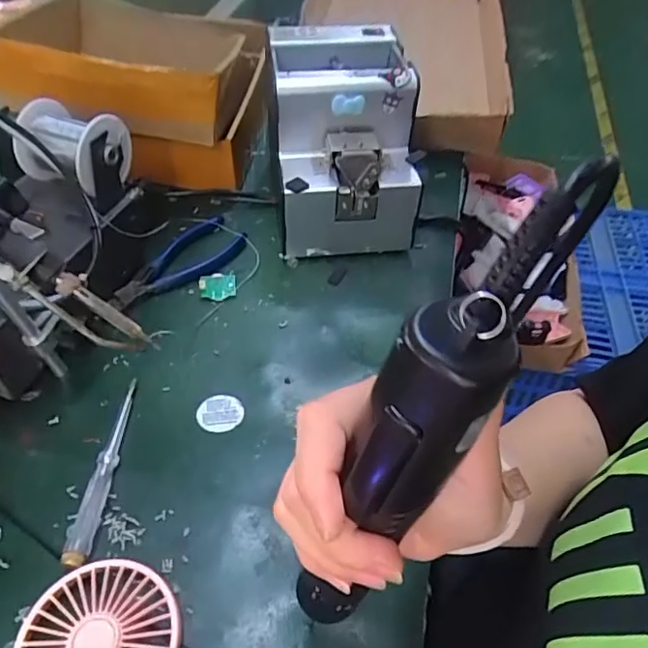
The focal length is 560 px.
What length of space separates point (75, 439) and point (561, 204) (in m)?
0.37

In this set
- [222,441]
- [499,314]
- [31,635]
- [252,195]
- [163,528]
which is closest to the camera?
[499,314]

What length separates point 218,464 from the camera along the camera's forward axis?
0.39m

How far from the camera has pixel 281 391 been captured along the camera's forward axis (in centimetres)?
43.9

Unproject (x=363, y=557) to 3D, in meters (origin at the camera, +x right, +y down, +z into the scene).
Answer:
(0.015, 0.090, 0.214)

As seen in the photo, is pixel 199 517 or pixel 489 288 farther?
pixel 199 517

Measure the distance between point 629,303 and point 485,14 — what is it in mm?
598

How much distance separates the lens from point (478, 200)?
1.06 m

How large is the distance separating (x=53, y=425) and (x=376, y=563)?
0.29 meters

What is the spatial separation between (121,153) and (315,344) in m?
0.22

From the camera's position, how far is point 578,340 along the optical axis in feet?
2.75

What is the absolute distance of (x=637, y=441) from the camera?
0.27 meters

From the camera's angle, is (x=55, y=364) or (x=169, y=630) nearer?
(x=169, y=630)

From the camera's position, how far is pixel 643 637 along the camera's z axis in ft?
0.73

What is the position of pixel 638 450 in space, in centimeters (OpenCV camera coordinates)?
(15.2, 6.1, 26.9)

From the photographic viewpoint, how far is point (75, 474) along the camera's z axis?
1.266ft

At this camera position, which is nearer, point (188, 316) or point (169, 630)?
point (169, 630)

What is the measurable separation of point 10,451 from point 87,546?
10.2cm

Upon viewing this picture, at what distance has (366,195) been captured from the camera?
0.49 meters

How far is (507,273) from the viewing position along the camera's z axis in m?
0.16

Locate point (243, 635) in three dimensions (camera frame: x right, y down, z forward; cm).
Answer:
(-4.7, 18.2, 32.5)

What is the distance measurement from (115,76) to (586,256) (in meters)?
0.92

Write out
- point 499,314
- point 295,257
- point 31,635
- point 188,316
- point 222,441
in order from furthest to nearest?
point 295,257
point 188,316
point 222,441
point 31,635
point 499,314
